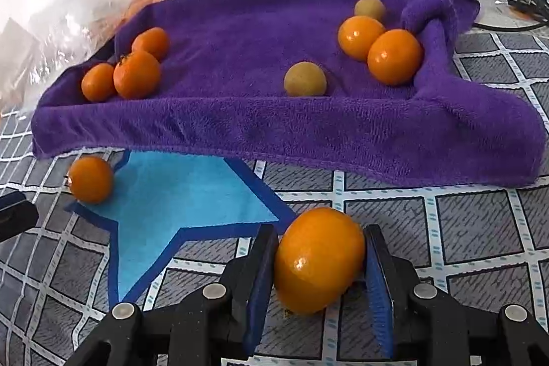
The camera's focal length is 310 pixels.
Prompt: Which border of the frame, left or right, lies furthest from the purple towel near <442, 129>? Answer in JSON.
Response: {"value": "left"}

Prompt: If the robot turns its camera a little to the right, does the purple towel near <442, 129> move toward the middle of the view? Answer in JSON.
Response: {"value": "yes"}

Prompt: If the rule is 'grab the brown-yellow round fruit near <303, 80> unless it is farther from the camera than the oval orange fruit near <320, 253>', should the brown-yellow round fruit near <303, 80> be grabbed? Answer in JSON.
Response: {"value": "no"}

